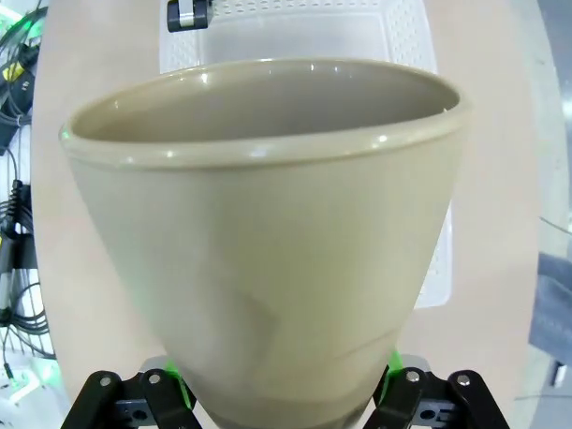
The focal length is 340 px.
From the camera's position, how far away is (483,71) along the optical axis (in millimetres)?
312

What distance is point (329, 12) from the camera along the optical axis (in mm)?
307

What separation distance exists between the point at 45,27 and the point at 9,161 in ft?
0.889

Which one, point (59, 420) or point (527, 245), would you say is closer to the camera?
point (527, 245)

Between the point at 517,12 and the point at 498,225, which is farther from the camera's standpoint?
the point at 517,12

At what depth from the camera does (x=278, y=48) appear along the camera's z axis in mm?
309

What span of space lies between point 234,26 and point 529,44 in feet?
5.149

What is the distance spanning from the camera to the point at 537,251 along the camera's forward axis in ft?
1.063

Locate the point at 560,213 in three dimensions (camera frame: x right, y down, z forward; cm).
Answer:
(124.9, -2.2, 119.3)

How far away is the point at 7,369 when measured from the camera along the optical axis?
1.383 ft

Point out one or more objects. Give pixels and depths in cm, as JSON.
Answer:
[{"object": "basket", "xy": [301, 33], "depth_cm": 30.8}]

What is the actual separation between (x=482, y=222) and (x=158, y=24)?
40.2 centimetres

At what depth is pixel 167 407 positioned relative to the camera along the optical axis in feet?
0.257

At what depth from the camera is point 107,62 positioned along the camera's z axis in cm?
30.6

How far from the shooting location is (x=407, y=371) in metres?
0.094

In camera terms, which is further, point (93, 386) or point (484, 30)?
point (484, 30)

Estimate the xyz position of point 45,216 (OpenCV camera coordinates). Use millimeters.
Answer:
(-269, 0, 315)

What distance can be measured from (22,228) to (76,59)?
12.06 inches
